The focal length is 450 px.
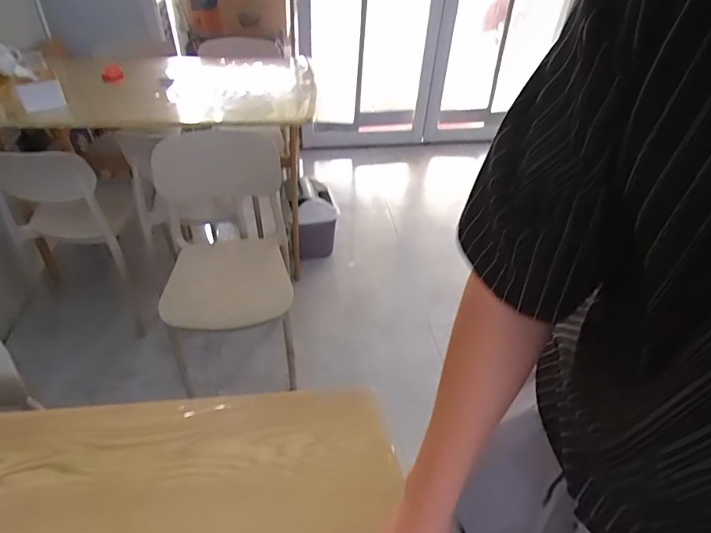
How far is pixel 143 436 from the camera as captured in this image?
0.64 metres

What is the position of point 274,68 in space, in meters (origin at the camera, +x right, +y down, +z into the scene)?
(-0.354, -0.866, 1.972)

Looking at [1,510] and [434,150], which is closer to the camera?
[1,510]

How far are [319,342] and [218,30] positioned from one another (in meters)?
1.84

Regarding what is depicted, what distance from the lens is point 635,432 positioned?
0.38 m

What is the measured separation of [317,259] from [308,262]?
0.05 meters

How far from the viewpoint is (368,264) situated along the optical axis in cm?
204.2

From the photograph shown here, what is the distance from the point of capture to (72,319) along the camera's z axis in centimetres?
167.9

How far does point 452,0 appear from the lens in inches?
93.09

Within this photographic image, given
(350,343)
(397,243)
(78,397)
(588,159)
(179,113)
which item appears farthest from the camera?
(397,243)

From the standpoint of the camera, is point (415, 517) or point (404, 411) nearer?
point (415, 517)

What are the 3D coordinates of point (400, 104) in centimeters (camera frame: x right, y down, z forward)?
(25.7, -94.1, 264.2)

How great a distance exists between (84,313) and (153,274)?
0.34 m

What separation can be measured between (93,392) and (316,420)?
99.4 centimetres

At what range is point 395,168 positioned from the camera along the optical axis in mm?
2698

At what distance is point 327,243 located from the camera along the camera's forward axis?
194.2 centimetres

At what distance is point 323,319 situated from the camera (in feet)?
5.57

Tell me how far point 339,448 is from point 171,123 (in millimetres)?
1175

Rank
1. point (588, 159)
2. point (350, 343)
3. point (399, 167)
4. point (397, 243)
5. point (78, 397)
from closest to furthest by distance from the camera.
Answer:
point (588, 159) → point (78, 397) → point (350, 343) → point (397, 243) → point (399, 167)

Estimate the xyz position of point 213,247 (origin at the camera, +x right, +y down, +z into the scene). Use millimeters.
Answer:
(-427, -57, 1346)

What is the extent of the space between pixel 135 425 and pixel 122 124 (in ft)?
3.50

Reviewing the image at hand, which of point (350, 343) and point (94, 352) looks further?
point (350, 343)

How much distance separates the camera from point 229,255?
133.6cm
